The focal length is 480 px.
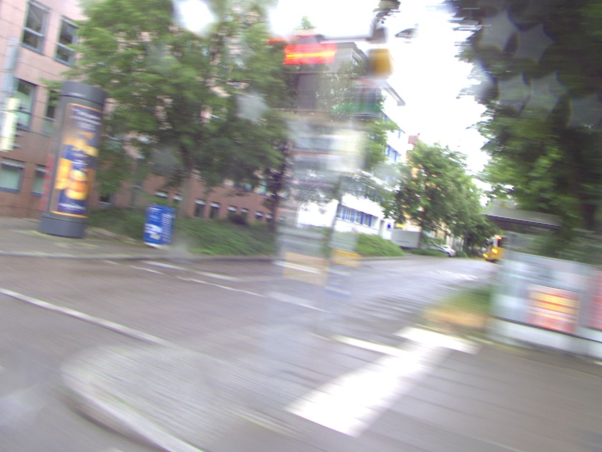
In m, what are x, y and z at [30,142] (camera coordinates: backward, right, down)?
(-21.22, -11.93, -3.52)

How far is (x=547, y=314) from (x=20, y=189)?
21.5m

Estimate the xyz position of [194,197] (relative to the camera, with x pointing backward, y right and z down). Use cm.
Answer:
(-3118, -689, -179)

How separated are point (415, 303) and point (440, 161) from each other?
4307cm

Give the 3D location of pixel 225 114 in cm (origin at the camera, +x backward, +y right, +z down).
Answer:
(-2048, -321, -456)

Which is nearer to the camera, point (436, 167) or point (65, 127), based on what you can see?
point (65, 127)

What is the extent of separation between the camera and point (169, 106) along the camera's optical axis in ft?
60.3

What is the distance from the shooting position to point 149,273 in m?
10.6

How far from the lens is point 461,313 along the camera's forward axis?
848cm

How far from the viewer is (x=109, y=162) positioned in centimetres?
2003

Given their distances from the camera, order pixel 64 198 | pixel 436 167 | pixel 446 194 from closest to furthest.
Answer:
pixel 64 198, pixel 436 167, pixel 446 194

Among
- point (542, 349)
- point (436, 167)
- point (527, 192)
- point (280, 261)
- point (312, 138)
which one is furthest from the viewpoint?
point (436, 167)

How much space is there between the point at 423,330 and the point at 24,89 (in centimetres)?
2165

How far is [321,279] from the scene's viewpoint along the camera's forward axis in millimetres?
14566

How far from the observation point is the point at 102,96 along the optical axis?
1580 centimetres

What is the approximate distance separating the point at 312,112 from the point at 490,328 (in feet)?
19.2

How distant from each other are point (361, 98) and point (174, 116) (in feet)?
55.0

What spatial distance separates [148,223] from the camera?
1722 centimetres

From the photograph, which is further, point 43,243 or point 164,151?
point 164,151

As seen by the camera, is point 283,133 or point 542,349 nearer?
point 542,349

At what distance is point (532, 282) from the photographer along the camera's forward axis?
7750 millimetres

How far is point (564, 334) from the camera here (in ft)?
24.6

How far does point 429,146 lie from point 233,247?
121ft
